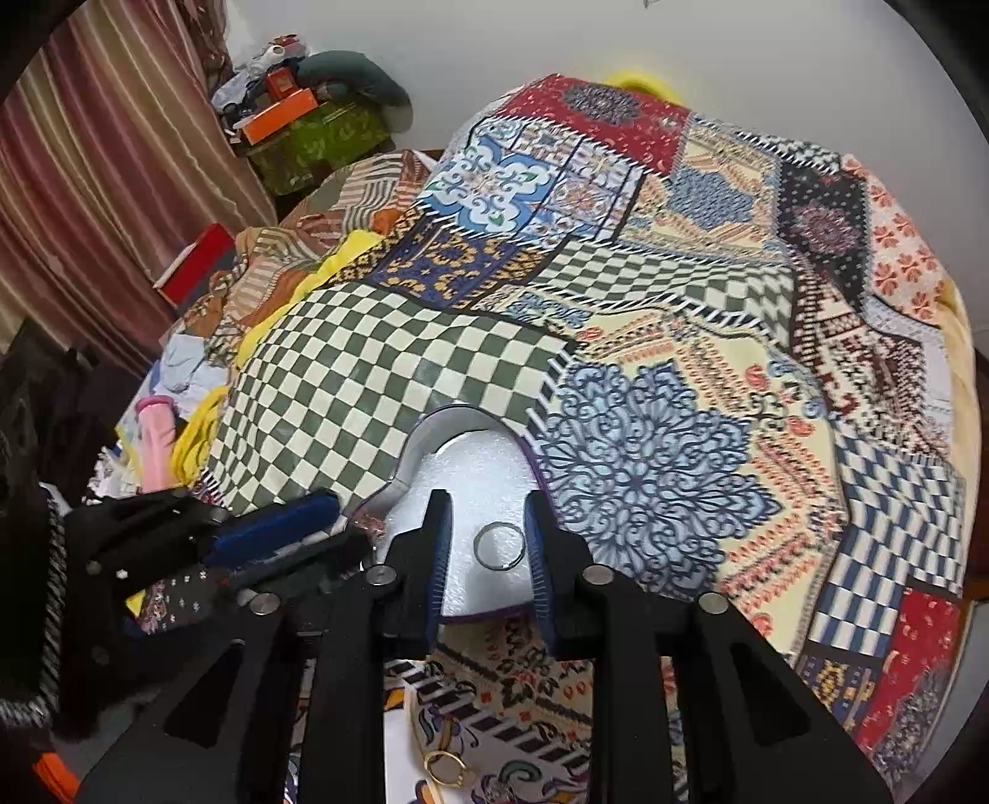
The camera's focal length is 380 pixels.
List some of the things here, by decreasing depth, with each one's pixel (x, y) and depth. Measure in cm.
- green box: [334, 135], 109.2 cm
- orange box: [269, 120], 89.5 cm
- red box: [196, 262], 83.3 cm
- yellow cloth: [190, 451], 48.5 cm
- yellow cloth: [358, 242], 47.1 cm
- patchwork bedspread: [717, 349], 19.6 cm

